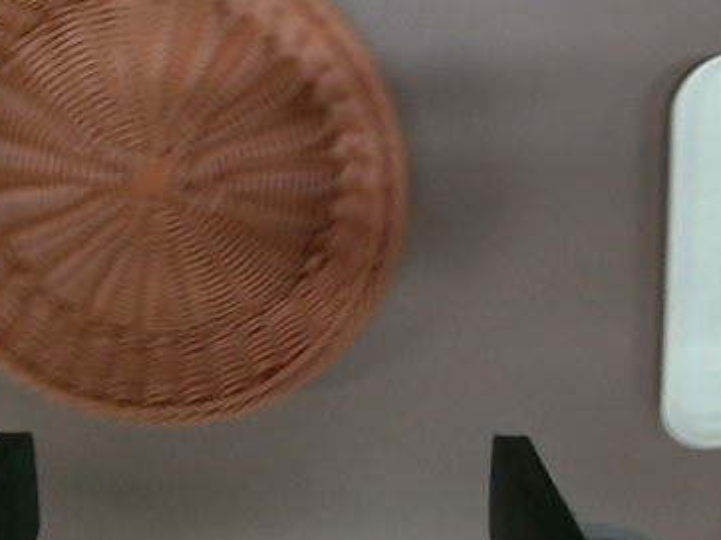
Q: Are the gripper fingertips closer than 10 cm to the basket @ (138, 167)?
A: no
